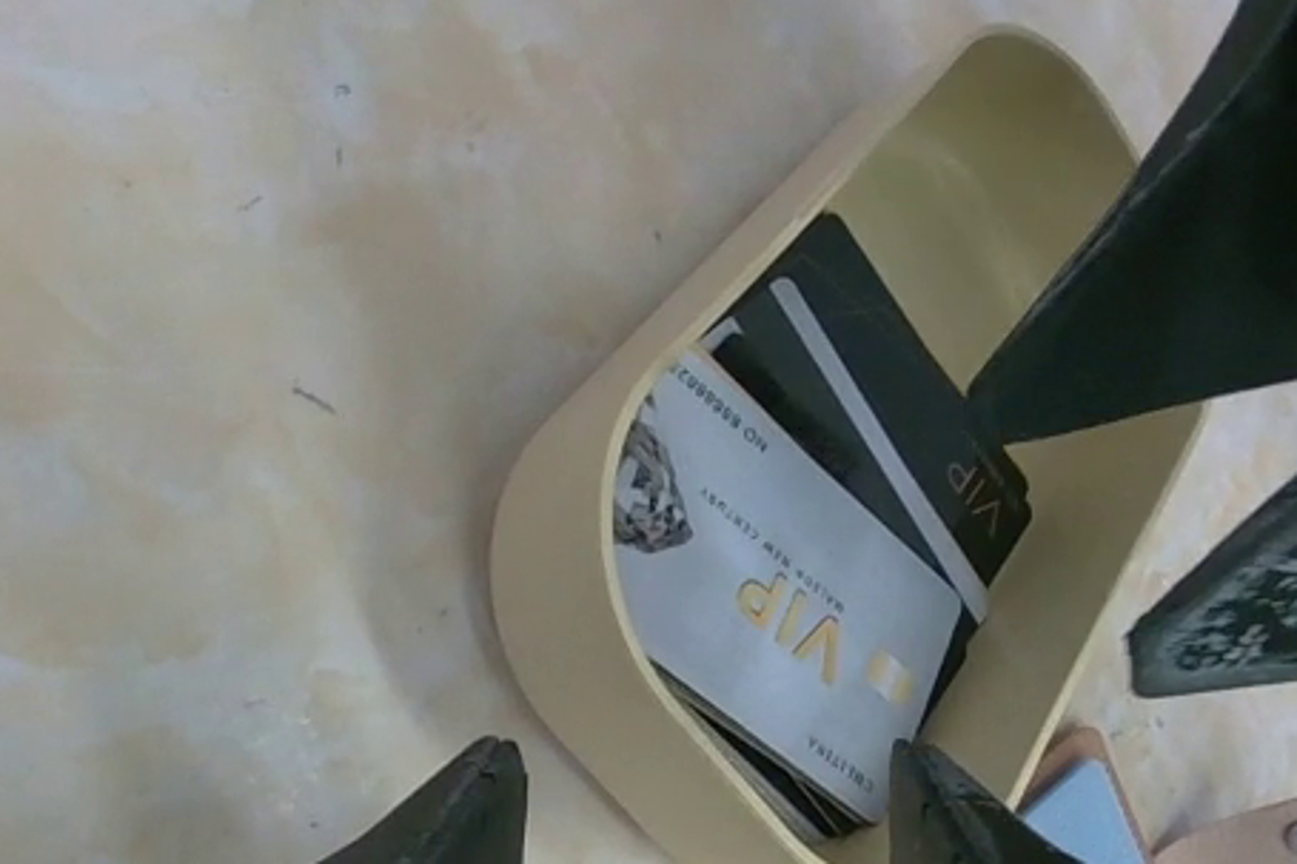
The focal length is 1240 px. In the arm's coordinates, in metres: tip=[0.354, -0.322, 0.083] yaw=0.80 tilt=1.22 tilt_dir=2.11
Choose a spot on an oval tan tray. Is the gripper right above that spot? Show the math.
Oval tan tray: at (973, 172)
Spot straight below the gripper: (467, 820)
Offset right in the image ≈ 0.113 m
Offset up in the image ≈ 0.158 m
Image right, in the arm's axes = (cos(yaw), sin(yaw)) = (cos(0.80), sin(0.80)) = (0.697, 0.717)
Image up, in the arm's axes = (-sin(yaw), cos(yaw)) = (-0.717, 0.697)
Move = offset right × image right + offset up × image up = 0.113 × (0.697, 0.717) + 0.158 × (-0.717, 0.697) = (-0.035, 0.191) m
Target = tip + move = (0.354, -0.322) + (-0.035, 0.191) = (0.319, -0.131) m
Length of the move = √((-0.035)² + 0.191²) = 0.194 m
Lined up (within 0.02 m)? 0.194 ≥ 0.02, so no
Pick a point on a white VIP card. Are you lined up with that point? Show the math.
White VIP card: at (788, 611)
Spot straight below the gripper: (467, 820)
Offset right in the image ≈ 0.054 m
Offset up in the image ≈ 0.040 m
Image right, in the arm's axes = (cos(yaw), sin(yaw)) = (cos(0.80), sin(0.80)) = (0.697, 0.717)
Image up, in the arm's axes = (-sin(yaw), cos(yaw)) = (-0.717, 0.697)
Move = offset right × image right + offset up × image up = 0.054 × (0.697, 0.717) + 0.040 × (-0.717, 0.697) = (0.009, 0.067) m
Target = tip + move = (0.354, -0.322) + (0.009, 0.067) = (0.363, -0.255) m
Length of the move = √(0.009² + 0.067²) = 0.068 m
Lined up (within 0.02 m)? 0.068 ≥ 0.02, so no
